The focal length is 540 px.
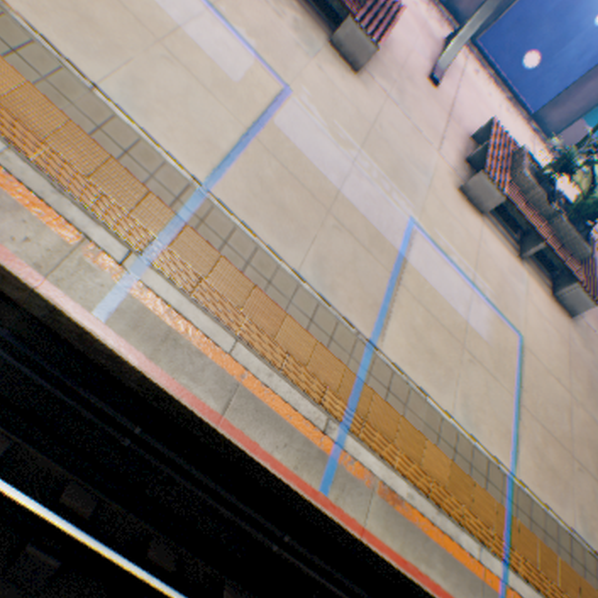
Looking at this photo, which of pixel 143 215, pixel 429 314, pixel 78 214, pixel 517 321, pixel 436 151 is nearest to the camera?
pixel 78 214

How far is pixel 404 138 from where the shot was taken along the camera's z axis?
10996 mm

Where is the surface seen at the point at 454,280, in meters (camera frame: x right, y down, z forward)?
(2.63, -0.23, 9.63)

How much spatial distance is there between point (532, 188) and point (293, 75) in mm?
5608

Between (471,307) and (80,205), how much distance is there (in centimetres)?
669

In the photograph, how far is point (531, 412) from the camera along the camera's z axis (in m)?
9.19

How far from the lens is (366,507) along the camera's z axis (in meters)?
5.72

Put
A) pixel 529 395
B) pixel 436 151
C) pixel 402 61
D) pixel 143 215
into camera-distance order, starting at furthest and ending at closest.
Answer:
pixel 402 61 → pixel 436 151 → pixel 529 395 → pixel 143 215

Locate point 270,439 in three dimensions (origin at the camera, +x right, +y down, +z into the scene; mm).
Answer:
(-295, 1442, 5328)

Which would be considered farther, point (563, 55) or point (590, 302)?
point (563, 55)

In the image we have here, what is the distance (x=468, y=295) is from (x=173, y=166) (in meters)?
5.62

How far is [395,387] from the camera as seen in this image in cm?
712

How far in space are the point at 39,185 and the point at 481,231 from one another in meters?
8.71

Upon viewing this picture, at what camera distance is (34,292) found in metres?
4.53

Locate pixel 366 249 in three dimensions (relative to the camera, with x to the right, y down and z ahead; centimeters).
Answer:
(96, -64, 823)

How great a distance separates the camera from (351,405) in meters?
6.36

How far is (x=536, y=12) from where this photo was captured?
1572cm

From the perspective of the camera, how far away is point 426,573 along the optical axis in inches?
228

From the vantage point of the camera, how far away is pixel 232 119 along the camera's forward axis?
7589 millimetres

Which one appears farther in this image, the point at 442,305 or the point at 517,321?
the point at 517,321

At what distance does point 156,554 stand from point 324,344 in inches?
121

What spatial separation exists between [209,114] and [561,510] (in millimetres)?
7754

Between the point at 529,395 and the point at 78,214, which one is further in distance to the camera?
the point at 529,395
